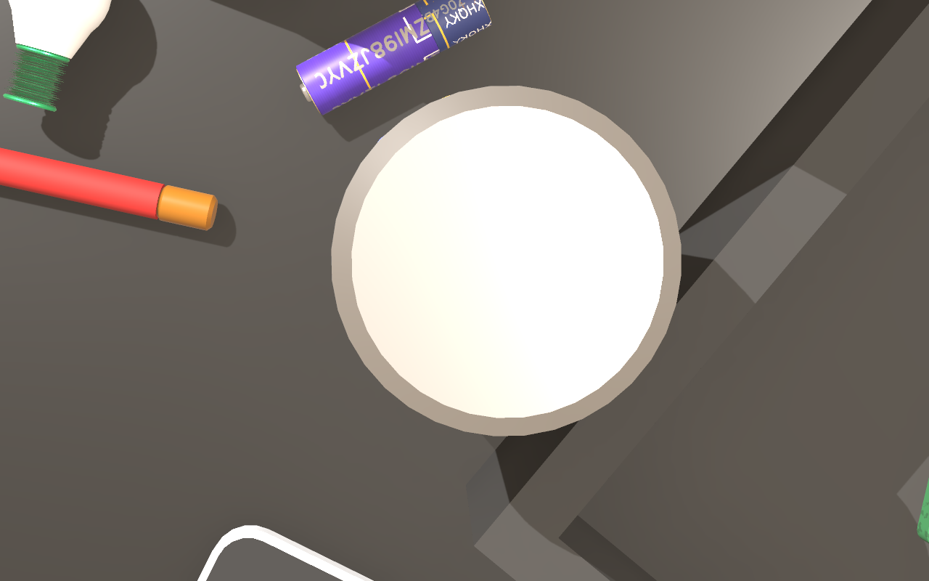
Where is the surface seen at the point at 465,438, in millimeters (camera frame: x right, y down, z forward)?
(0, 39, 411)

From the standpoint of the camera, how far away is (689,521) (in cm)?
41.0

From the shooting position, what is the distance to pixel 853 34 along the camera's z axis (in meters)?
0.392

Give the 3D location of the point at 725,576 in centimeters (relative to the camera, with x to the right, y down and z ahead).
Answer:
(6.9, 7.6, 41.1)

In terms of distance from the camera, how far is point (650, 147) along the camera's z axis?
0.408 meters

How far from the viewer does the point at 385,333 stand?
28.6 cm

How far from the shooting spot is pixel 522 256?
0.286 meters

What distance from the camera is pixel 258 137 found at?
40.5 cm

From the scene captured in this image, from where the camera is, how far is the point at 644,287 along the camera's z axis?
11.30 inches

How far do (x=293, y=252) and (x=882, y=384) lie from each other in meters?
0.160

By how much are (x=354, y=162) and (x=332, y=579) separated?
0.109 m

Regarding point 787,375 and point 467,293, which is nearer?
point 467,293

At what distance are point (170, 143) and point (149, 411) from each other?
0.232 ft

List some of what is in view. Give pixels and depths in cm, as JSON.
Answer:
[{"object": "bulb", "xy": [48, 43], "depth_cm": 38.3}, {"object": "battery", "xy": [388, 49], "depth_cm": 39.1}]

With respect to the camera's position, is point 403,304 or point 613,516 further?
point 613,516

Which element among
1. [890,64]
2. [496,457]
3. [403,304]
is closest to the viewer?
[403,304]

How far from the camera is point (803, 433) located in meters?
0.410

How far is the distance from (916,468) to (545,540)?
12.7 cm
